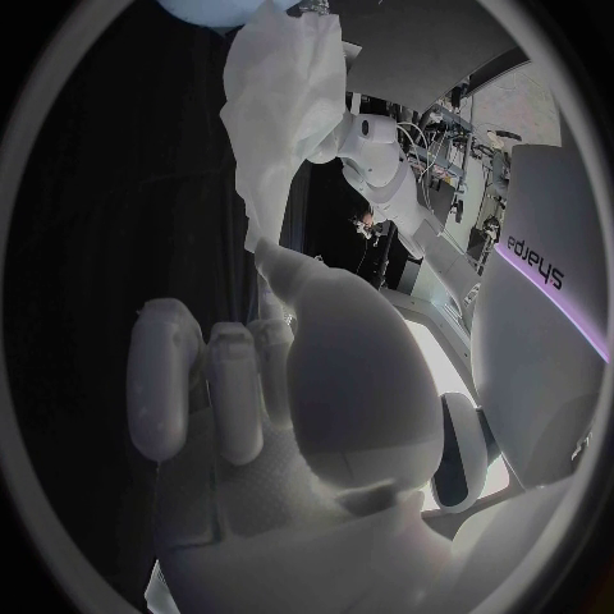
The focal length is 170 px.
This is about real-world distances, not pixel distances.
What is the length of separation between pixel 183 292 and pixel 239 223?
1.863 feet

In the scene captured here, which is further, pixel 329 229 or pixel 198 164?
pixel 329 229

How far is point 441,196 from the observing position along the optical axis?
1056 millimetres

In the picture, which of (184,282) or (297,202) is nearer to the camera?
(184,282)

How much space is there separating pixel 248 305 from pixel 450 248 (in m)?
1.46

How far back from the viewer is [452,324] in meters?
2.53

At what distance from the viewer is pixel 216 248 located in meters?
0.91

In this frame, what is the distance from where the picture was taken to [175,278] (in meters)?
0.65

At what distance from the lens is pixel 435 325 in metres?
2.50

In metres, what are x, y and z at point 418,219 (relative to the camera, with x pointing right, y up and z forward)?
(0.300, 0.181, 0.362)

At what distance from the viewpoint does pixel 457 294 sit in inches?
13.61

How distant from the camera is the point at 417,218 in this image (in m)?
0.36

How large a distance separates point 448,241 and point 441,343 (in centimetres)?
263.3

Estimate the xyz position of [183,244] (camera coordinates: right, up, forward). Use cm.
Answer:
(-54.1, 22.7, 65.4)

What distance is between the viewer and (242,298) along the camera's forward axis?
1.38m

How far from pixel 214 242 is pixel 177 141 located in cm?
48.4

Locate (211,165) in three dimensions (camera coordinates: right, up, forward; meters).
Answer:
(-0.451, 0.564, 0.675)

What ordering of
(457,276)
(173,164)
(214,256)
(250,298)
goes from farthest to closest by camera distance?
(250,298), (214,256), (173,164), (457,276)

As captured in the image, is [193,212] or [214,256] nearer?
[193,212]

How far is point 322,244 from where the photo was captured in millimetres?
2833

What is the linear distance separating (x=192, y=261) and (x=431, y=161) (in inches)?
67.31

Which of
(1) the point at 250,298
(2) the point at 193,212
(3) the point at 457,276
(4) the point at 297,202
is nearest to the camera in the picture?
(3) the point at 457,276

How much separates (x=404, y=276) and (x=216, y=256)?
10.851 ft
